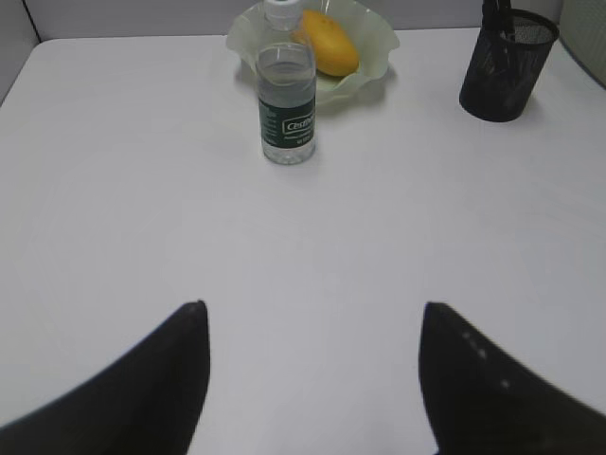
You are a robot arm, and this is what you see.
Is point (271, 423) nearer the camera than point (359, 32), or is it the reverse? Reply in plain English.
Point (271, 423) is the nearer one.
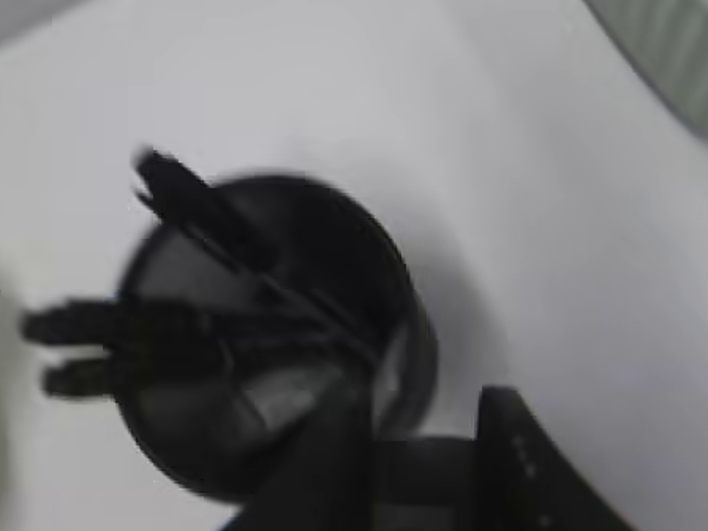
Is point (8, 122) nearer the camera than point (669, 485), or is it the reverse? Reply in plain English.
Point (669, 485) is the nearer one.
